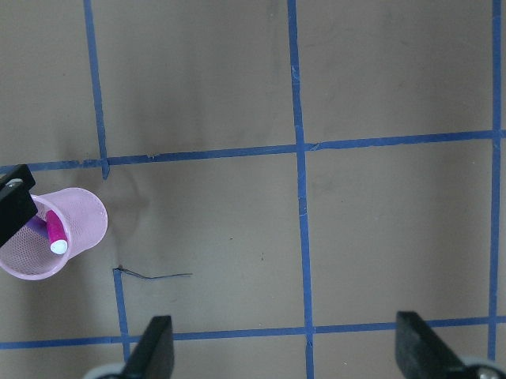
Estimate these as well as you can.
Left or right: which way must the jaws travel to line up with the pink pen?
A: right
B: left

B

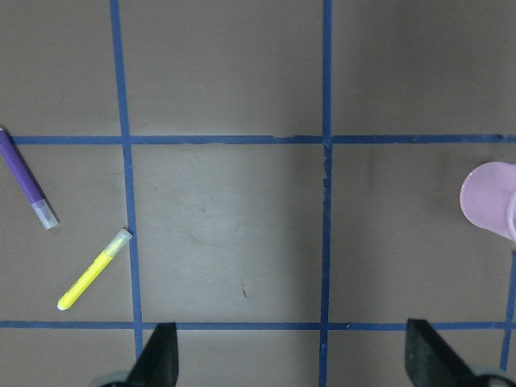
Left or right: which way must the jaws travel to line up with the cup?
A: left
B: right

B

